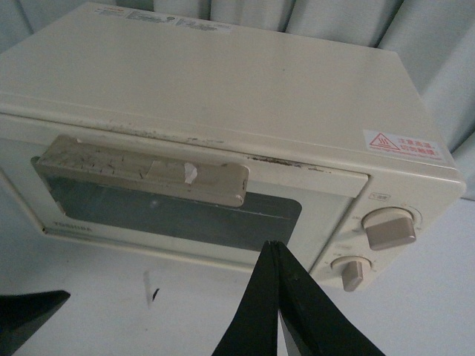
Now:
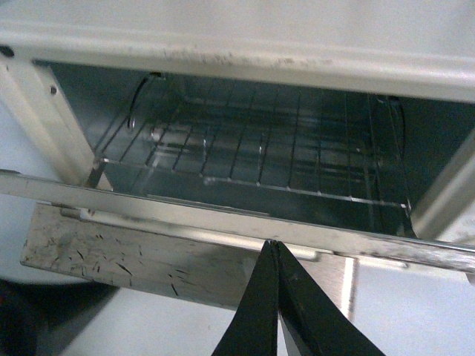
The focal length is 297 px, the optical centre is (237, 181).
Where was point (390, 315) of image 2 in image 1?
hidden
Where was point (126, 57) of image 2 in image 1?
[78, 126]
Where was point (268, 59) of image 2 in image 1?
[180, 137]
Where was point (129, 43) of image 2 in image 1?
[80, 116]
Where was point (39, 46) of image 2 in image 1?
[8, 112]
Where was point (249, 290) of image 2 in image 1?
on the gripper
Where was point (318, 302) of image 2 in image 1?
on the gripper
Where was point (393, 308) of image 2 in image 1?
hidden
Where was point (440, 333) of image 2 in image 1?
hidden
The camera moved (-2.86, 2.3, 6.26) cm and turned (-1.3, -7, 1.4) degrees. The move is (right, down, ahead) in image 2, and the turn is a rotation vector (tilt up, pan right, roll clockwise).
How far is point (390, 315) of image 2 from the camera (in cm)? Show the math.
Same point in image 1: hidden, so can't triangulate
Depth by eye ~ 25.6 cm
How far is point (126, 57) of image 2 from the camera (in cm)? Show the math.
Same point in image 1: (78, 126)
Lens distortion: small
Without the rotation = (78, 126) rotated by (1.3, 7, -1.4) degrees = (120, 126)
Parallax in y = 126 - 57 = 69 px
Pixels from centre = 126 - 181 = -55 px
Depth = (focal length * move down - pixels from centre * move ahead) / parallax = (297 * 2.3 - (-55) * 6.26) / 69 = (683.1 - (-344.3)) / 69 = 1027.4 / 69 = 14.9 cm
